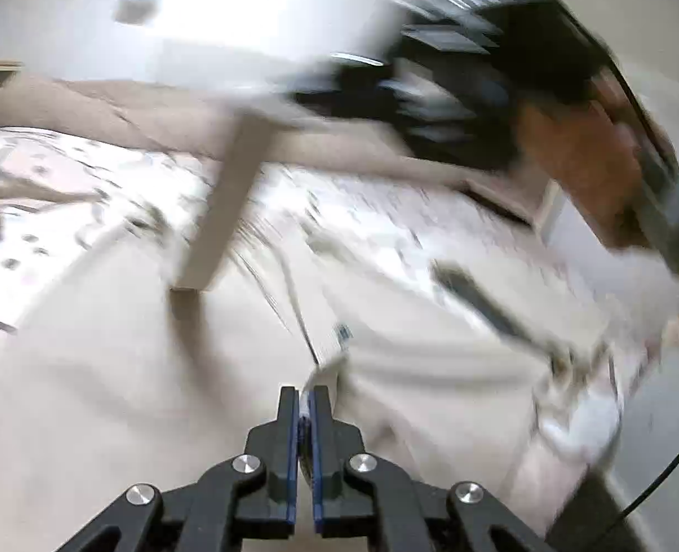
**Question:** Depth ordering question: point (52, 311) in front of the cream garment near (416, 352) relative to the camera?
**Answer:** yes

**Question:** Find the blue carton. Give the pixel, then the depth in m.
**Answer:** I can't spot any blue carton.

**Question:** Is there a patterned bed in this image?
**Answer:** yes

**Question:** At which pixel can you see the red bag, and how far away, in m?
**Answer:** I can't tell, because I don't see any red bag.

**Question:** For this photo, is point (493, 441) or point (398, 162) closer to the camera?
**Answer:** point (493, 441)

